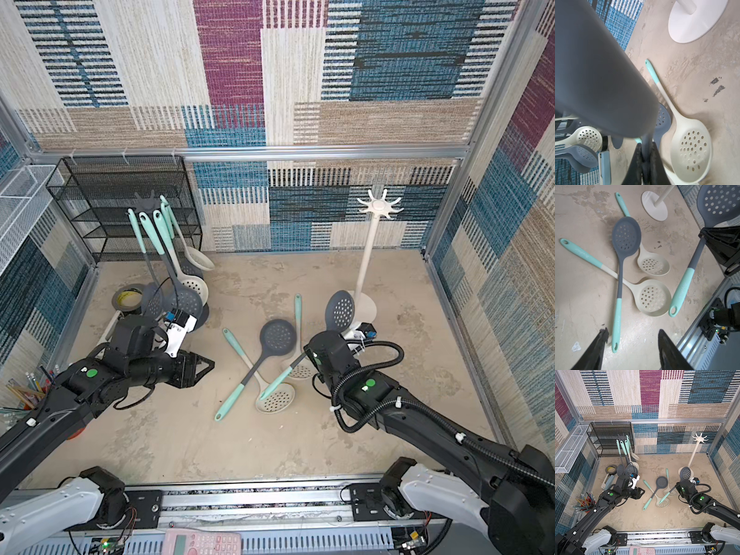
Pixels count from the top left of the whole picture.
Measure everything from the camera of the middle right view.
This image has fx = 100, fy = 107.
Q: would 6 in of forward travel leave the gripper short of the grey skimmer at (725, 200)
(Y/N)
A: Y
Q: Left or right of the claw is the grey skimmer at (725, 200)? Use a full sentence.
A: Relative to my fingers, the grey skimmer at (725, 200) is on my right.
